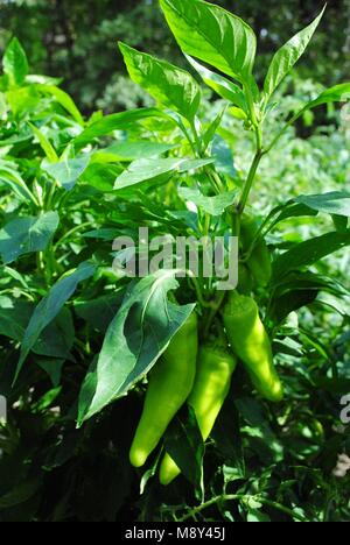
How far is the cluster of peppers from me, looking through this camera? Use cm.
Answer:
The depth is 81.4 cm.
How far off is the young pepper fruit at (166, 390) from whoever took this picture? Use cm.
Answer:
Close to 79.6 cm.
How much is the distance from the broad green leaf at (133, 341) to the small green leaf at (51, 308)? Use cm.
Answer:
Estimated: 7.0 cm.
